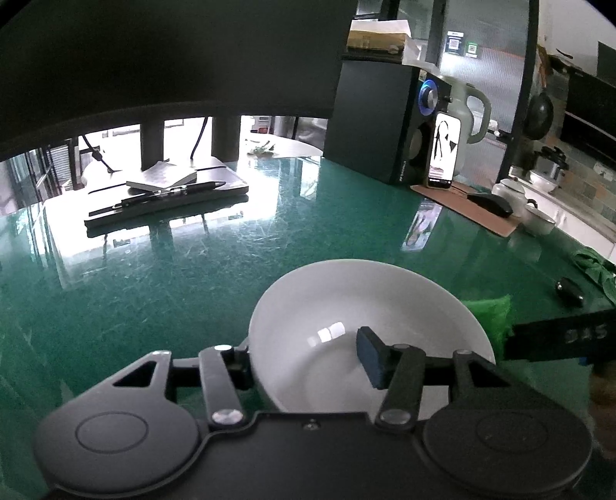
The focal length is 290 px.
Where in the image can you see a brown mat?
(467,207)

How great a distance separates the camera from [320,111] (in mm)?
389

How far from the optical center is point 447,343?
0.136 meters

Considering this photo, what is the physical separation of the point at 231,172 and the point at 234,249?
19.2 cm

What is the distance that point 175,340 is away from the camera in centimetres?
15.5

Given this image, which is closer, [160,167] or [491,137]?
[160,167]

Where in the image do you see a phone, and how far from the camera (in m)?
(443, 150), 0.473 m

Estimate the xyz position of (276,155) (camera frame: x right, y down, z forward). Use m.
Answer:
(-0.095, -0.288, 0.710)

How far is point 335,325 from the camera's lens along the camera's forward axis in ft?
0.508

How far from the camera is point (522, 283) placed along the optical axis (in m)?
0.270

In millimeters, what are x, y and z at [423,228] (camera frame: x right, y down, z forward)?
(141, -47, 344)

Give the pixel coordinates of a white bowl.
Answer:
(366, 319)

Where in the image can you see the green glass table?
[193, 277]

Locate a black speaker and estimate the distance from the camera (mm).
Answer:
[377, 119], 458 mm

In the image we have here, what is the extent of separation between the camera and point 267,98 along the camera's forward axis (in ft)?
1.100

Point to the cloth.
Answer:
(491, 319)

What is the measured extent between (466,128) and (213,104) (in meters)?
0.562

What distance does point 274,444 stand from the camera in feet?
0.167

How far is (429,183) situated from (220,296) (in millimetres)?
450

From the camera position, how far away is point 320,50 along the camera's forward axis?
32.2cm

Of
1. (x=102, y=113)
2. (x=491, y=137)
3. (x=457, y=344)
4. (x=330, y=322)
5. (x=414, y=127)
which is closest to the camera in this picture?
(x=457, y=344)

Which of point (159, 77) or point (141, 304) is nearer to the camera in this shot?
point (141, 304)

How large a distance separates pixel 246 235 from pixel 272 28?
0.273 m
